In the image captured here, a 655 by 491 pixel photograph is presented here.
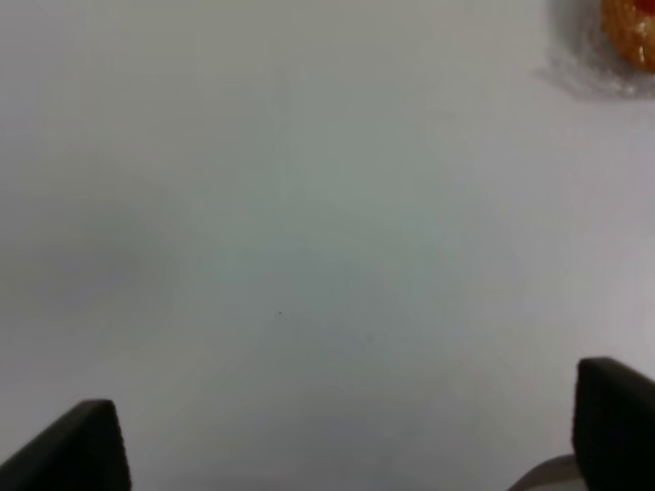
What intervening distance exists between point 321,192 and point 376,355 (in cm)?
9.7

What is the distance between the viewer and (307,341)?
1.152 ft

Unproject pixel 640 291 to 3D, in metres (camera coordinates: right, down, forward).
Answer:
(0.173, 0.023, 0.353)

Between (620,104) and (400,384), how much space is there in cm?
19.8

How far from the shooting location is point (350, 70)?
0.350 meters

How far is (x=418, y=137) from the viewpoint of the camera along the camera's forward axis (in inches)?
13.76

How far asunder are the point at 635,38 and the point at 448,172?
0.380 ft

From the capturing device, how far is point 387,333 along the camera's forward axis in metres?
0.351

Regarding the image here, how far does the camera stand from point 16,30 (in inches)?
13.99

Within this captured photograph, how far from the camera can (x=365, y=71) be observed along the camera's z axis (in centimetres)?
35.0

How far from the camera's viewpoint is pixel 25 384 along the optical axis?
0.352 meters

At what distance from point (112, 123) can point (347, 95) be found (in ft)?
0.439

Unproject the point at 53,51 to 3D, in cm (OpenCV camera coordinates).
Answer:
(-15.8, -11.2, 35.5)

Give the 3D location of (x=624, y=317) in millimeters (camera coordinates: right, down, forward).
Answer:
(164, 38, 353)

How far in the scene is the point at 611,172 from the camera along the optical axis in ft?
1.147

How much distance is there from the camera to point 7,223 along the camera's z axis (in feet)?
1.159

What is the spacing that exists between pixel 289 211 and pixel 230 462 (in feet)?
0.479

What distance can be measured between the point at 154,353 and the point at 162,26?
185 mm
